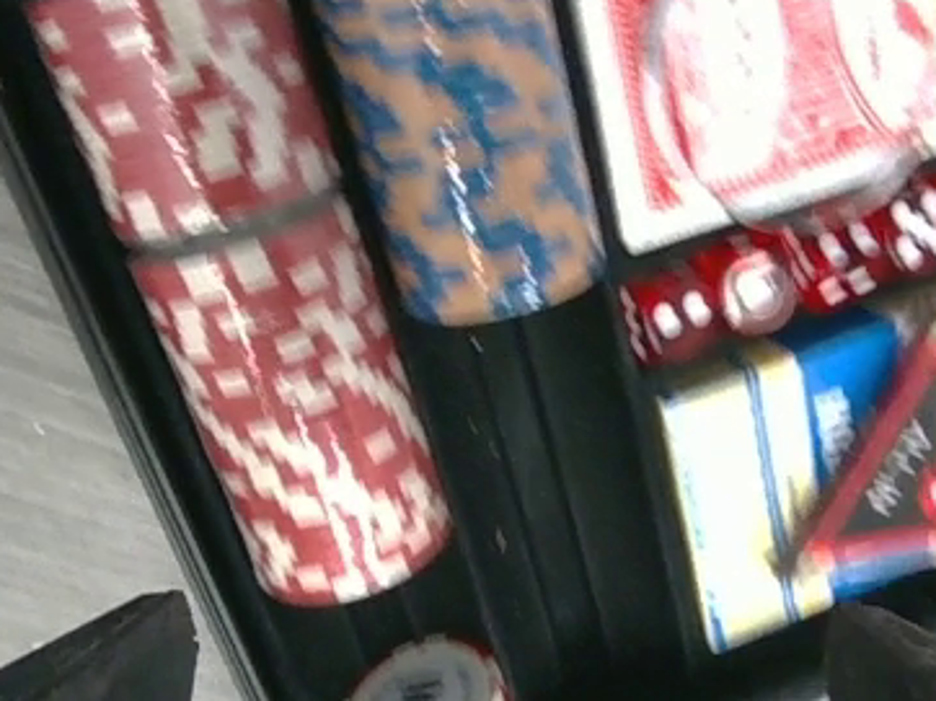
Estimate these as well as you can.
Q1. From this photo, how wide is the red-and-white chip at (270,316)?
A1. ~3.7 centimetres

Q2. How long is the red-and-white chip at (270,316), as best you can tell?
A2. ~6.8 centimetres

